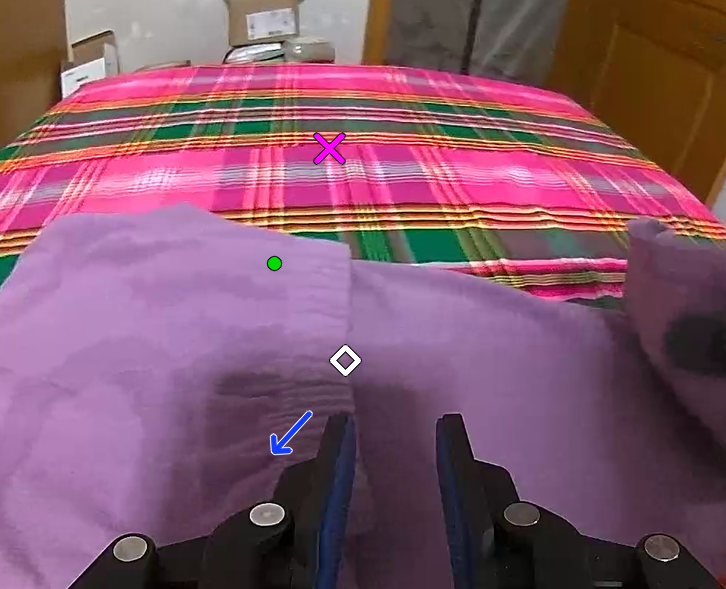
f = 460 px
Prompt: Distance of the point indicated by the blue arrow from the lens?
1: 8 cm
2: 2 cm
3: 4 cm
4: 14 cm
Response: 4

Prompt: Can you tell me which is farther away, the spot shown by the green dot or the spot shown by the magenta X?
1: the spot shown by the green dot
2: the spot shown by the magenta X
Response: 2

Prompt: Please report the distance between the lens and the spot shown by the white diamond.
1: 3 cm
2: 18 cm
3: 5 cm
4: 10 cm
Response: 2

